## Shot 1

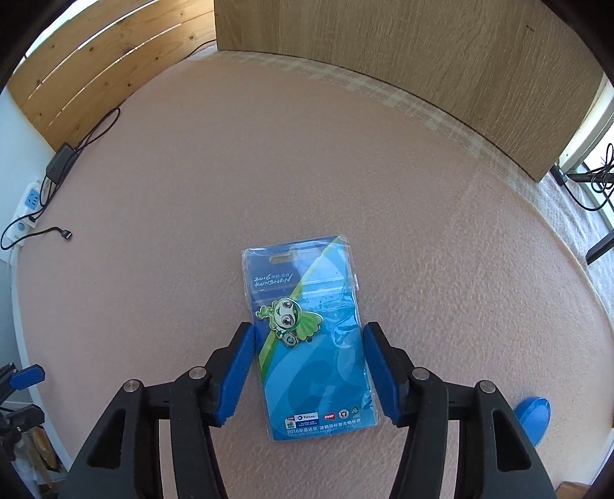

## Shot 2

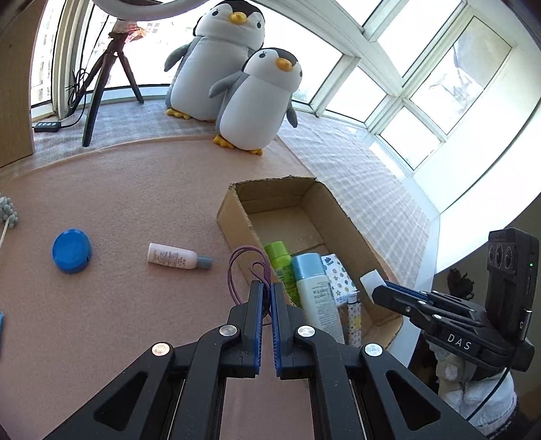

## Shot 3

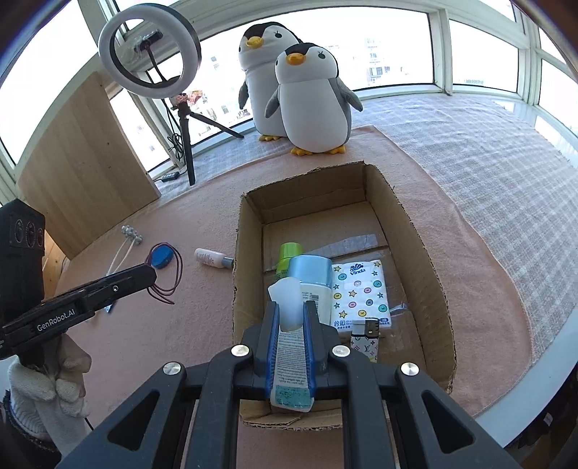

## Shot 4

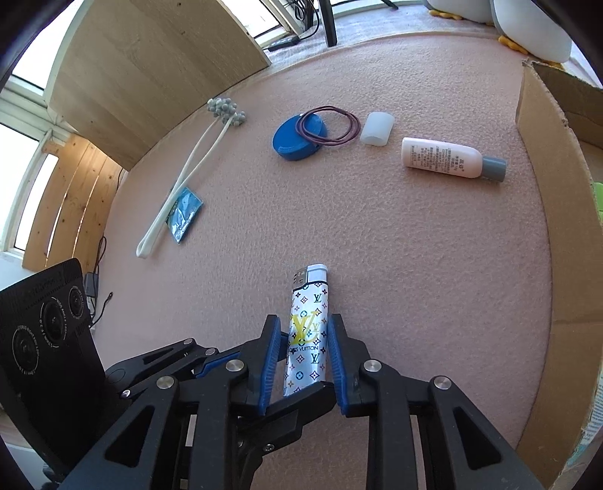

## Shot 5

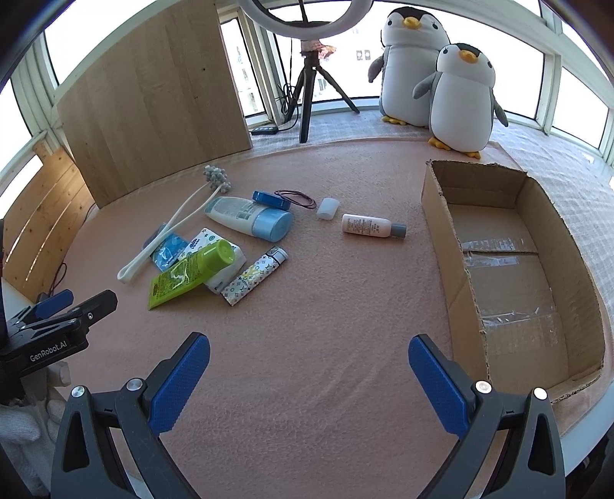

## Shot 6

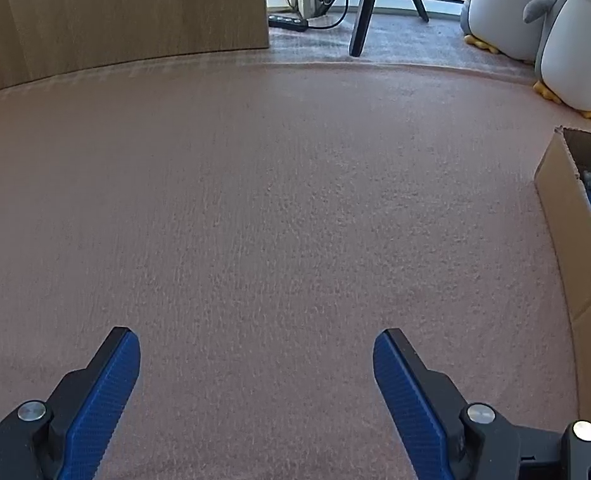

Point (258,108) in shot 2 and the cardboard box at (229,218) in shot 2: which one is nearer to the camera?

cardboard box at (229,218) in shot 2

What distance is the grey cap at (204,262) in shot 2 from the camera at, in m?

0.23

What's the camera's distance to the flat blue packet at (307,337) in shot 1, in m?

0.11

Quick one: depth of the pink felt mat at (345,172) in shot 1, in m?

0.16

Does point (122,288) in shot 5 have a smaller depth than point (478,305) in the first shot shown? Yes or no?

no

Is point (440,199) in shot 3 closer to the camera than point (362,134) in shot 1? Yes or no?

no

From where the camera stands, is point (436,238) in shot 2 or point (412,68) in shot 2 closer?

point (436,238) in shot 2

